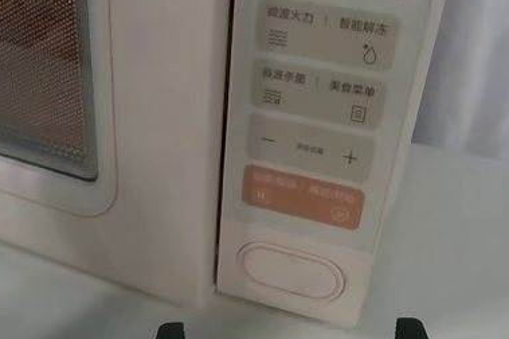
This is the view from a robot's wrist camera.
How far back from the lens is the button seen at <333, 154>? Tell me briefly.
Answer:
The depth is 23.7 centimetres.
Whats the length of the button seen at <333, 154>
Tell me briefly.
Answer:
Estimated 5.8 centimetres.
